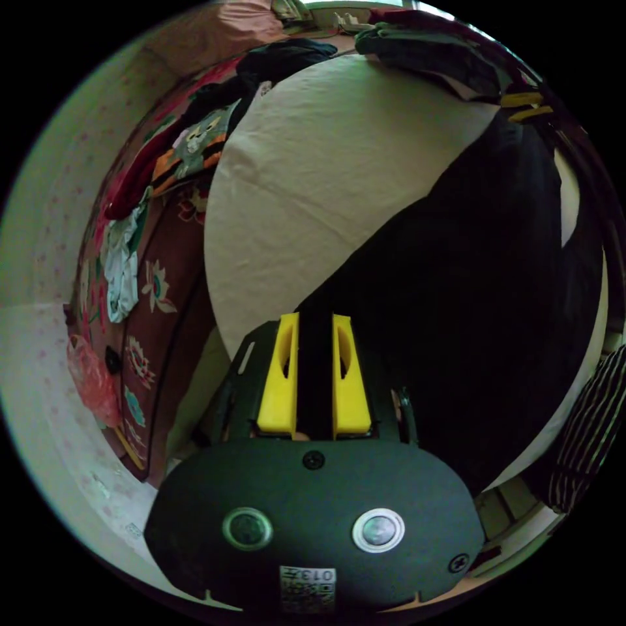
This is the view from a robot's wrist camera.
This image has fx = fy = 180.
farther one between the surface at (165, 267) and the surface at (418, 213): the surface at (165, 267)
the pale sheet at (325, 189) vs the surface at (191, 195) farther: the surface at (191, 195)
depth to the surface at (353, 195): 175mm
